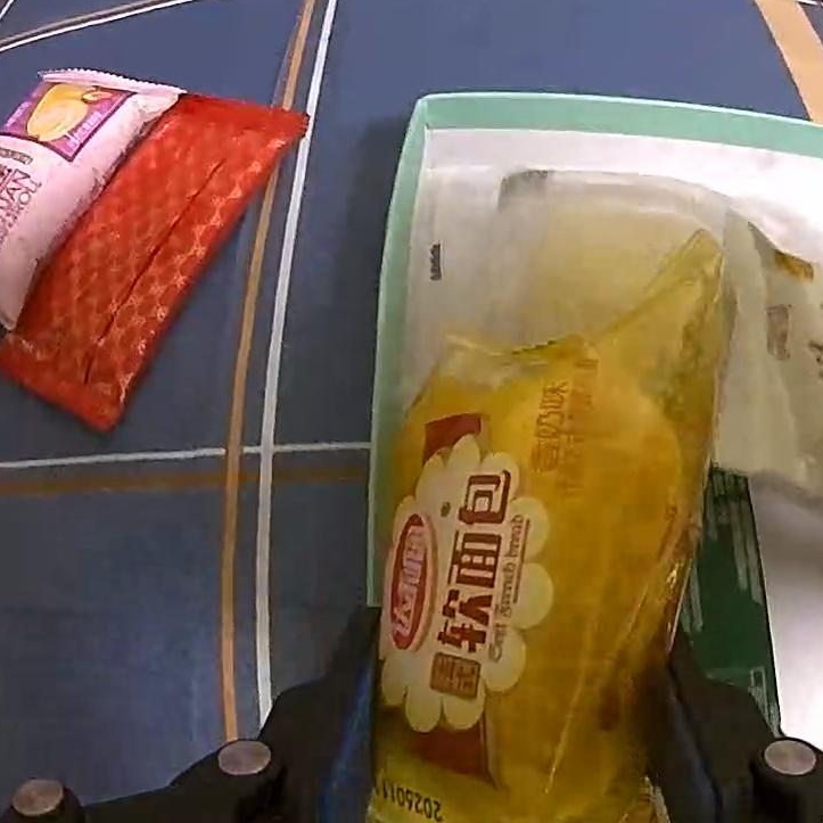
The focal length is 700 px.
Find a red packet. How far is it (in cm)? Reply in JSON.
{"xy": [128, 264], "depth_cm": 18.7}
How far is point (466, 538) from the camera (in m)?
0.095
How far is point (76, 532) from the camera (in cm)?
16.9
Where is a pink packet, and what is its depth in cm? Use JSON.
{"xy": [8, 213], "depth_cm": 16.8}
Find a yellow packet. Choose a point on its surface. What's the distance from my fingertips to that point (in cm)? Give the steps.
Where the fingertips would meet: pixel (507, 629), depth ≈ 13.1 cm
Yellow packet: pixel (545, 475), depth ≈ 9.5 cm
Ahead = object depth - fingertip depth = 9.5 - 13.1 = -3.6 cm
Right of the fingertips ≈ 0.5 cm
Down from the fingertips ≈ -3.1 cm
Distance = √(ahead² + right² + down²) = √((-3.6)² + 0.5² + (-3.1)²) = 4.8 cm
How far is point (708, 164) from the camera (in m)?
0.211
